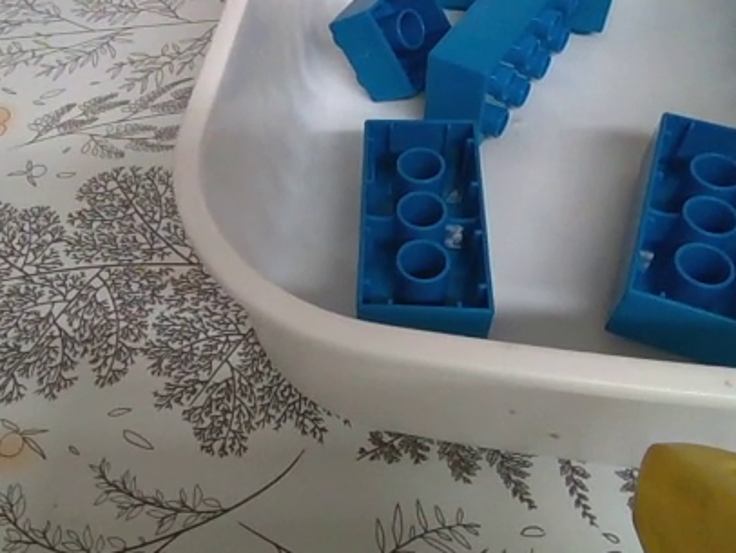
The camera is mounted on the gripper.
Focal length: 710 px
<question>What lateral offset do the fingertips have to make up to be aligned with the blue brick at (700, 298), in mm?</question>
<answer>right: 98 millimetres</answer>
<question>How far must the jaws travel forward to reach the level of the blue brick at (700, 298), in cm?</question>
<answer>6.9 centimetres</answer>
